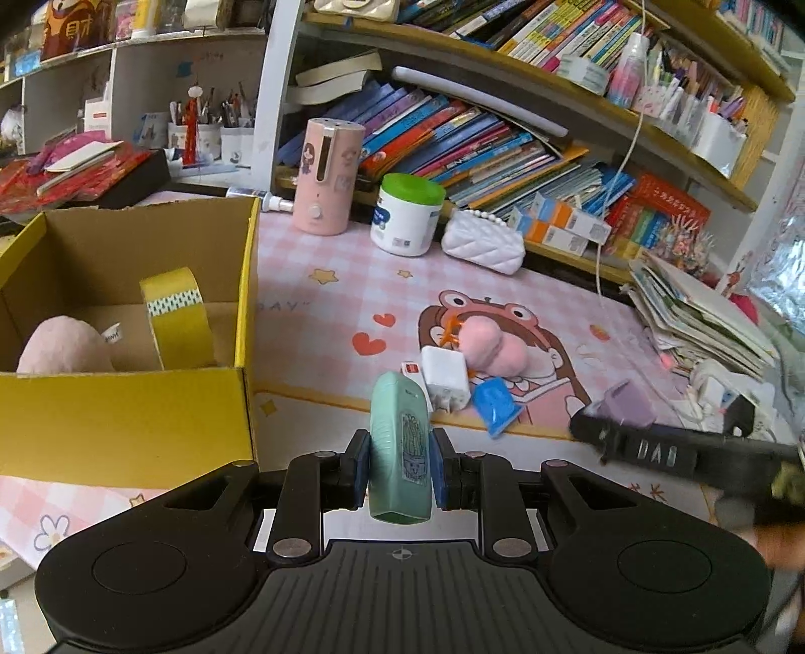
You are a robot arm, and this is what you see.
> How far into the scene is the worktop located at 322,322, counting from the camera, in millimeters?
375 millimeters
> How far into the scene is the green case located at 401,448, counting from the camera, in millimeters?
129 millimeters
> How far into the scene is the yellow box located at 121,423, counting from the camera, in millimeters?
151 millimeters
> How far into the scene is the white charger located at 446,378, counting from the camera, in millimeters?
321 millimeters
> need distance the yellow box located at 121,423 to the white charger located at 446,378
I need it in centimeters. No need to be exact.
25 centimeters
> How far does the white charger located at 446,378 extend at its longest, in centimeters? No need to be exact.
6 centimeters
